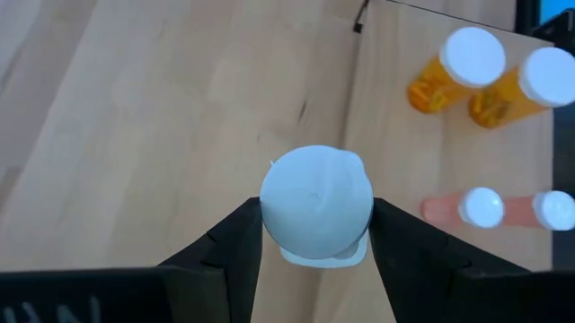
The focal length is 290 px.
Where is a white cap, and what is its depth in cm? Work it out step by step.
Position in the image: (472, 55)
Edges: (451, 34), (496, 79)
Apparent span = √((496 - 451)² + (79 - 34)²) = 64 px
True span ≈ 4.6 cm
Depth = focal length × true span / apparent span = 290 × 4.6 / 64 = 20.8 cm
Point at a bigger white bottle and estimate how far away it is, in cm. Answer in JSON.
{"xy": [316, 194], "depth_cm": 10.1}
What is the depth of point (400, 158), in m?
0.257
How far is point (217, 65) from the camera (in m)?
0.305
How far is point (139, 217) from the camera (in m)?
0.268
